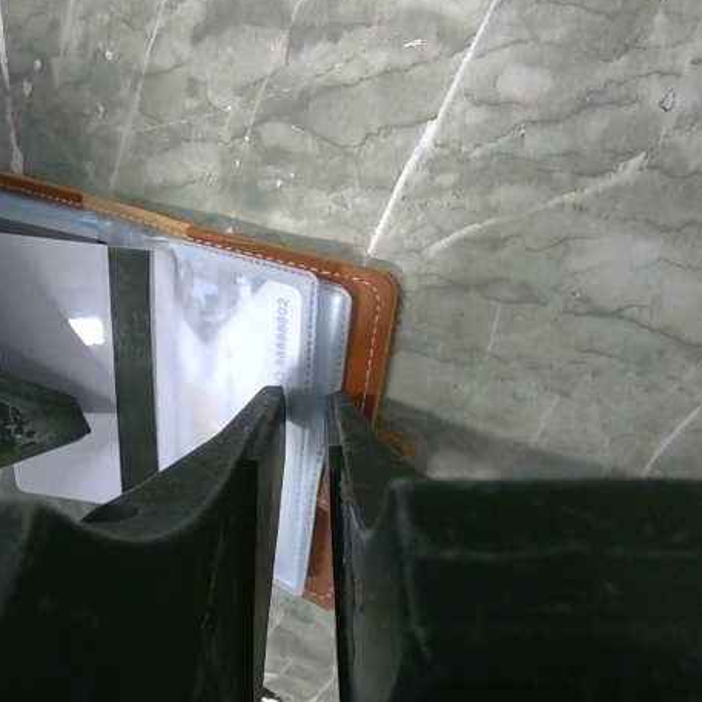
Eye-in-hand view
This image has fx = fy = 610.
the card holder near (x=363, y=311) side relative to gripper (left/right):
right
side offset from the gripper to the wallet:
0.2cm right
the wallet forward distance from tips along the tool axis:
1.3cm
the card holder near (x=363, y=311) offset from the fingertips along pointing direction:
1.2cm
